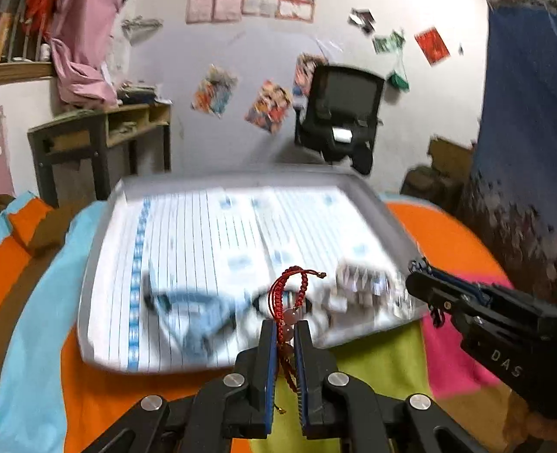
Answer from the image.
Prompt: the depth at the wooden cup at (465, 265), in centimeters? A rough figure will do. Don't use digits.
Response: Not visible.

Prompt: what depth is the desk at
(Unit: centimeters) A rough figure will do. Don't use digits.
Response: Eighty centimetres.

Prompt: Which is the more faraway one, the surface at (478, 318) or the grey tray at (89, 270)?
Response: The grey tray at (89, 270).

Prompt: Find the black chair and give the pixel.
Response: (340, 110)

